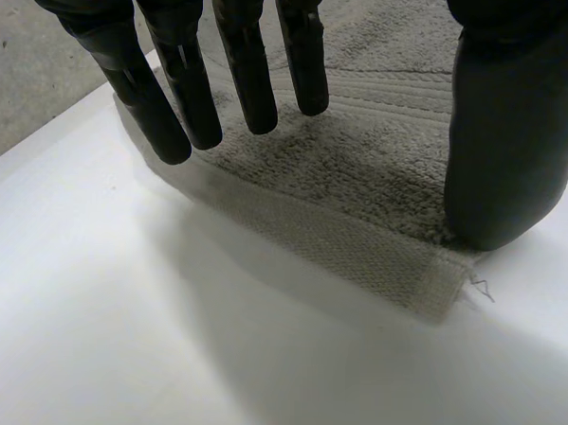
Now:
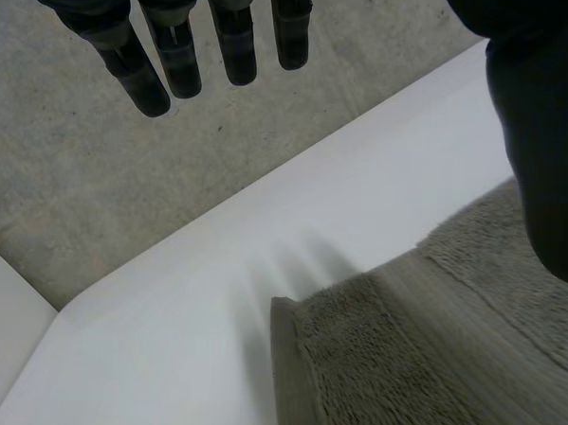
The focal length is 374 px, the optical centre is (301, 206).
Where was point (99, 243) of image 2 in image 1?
out of view
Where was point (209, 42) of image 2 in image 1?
out of view
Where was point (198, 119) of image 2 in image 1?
out of view
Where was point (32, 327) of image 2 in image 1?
out of view
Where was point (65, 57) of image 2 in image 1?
out of view
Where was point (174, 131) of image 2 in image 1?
out of view
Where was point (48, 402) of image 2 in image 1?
out of view
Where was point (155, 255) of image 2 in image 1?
out of view
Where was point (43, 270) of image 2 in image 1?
out of view
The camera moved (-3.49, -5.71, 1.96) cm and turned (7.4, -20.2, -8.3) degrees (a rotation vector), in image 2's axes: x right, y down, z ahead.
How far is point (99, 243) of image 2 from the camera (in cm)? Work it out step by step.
In image 1: out of view, so can't triangulate
Depth by eye ≈ 56.5 cm
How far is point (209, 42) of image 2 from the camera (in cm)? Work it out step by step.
In image 1: out of view, so can't triangulate
Depth by eye ≈ 53.4 cm
